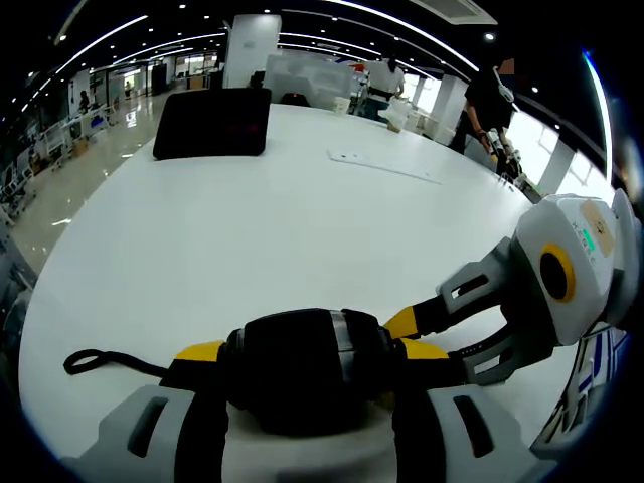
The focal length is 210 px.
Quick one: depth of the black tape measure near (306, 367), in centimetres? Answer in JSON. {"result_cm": 7}
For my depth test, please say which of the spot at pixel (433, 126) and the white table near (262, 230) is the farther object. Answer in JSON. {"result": "spot at pixel (433, 126)"}
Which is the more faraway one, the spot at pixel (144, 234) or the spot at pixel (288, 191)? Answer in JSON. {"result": "spot at pixel (288, 191)"}
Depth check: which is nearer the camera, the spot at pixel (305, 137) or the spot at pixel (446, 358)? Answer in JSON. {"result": "spot at pixel (446, 358)"}
